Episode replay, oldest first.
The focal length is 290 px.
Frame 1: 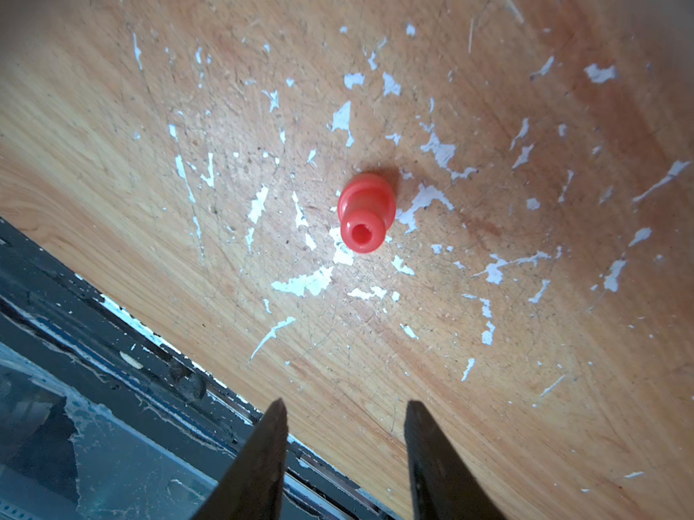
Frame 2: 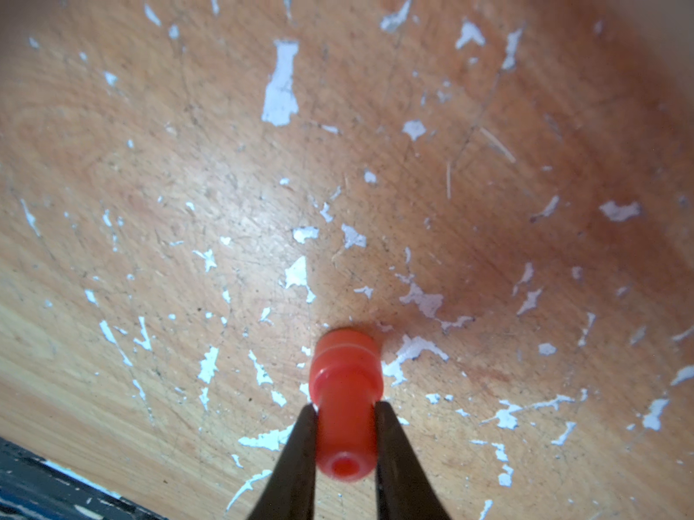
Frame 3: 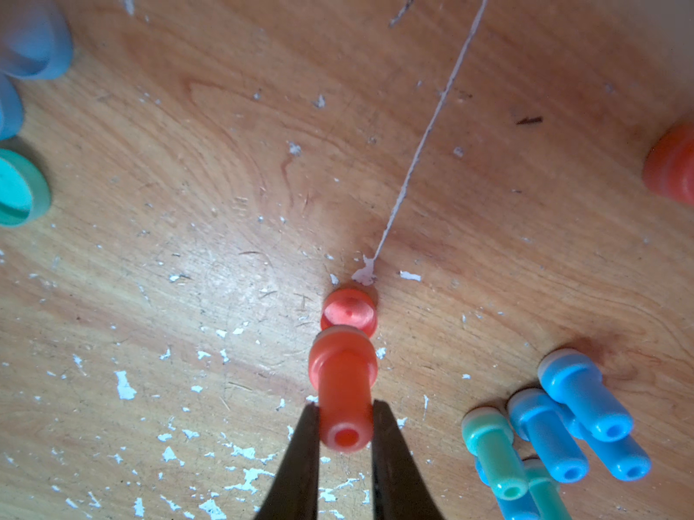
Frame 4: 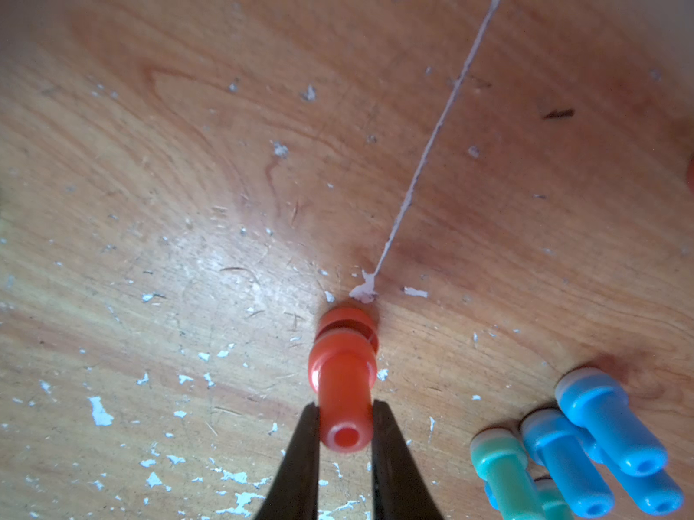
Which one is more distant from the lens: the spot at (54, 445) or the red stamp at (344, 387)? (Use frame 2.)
The spot at (54, 445)
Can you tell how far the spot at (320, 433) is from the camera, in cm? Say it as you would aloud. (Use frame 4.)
Nine centimetres
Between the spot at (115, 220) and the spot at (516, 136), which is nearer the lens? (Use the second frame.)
The spot at (516, 136)
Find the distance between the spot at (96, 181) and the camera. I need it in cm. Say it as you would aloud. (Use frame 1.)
Sixteen centimetres
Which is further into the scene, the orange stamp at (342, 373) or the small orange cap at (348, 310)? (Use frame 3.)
The small orange cap
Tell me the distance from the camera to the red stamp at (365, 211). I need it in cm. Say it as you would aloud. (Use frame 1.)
Eleven centimetres
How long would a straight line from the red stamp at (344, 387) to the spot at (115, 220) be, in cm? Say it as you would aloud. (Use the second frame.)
Nine centimetres
